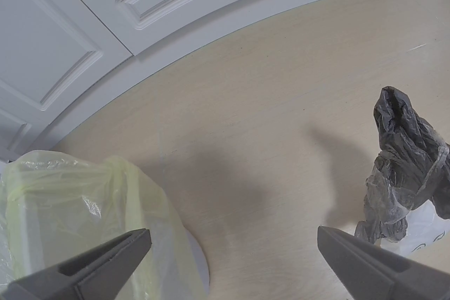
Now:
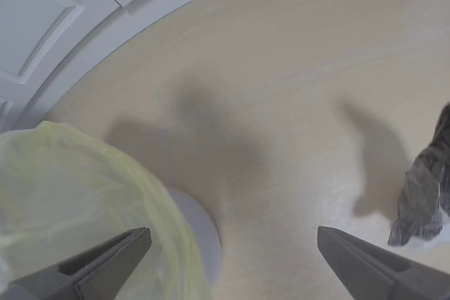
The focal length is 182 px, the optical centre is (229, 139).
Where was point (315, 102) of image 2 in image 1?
[286, 130]
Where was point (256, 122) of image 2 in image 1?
[237, 149]
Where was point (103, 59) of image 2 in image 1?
[115, 98]
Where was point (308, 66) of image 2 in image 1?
[281, 102]
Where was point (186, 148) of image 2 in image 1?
[179, 172]
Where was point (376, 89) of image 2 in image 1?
[341, 114]
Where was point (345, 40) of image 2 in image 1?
[312, 77]
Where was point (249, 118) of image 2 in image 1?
[232, 146]
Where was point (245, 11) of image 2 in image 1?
[231, 60]
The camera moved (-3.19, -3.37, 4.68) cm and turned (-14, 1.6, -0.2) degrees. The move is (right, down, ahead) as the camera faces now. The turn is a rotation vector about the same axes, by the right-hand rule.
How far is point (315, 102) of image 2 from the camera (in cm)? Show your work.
Same point in image 1: (286, 130)
Lens distortion: too large to triangulate
Estimated depth ~ 23.3 cm
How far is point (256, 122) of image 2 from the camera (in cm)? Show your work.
Same point in image 1: (237, 149)
Lens distortion: small
With the camera's turn undone = (237, 149) rotated by (14, -1.6, 0.2) degrees = (232, 104)
Parallax in x = 232 - 256 = -24 px
Pixels from centre = 232 - 229 = 3 px
Depth = (focal length * move right - pixels from centre * move ahead) / parallax = (182 * (-3.19) - 3 * 4.68) / (-24) = (-580.58 - 14.04) / (-24) = -594.62 / (-24) = 24.8 cm
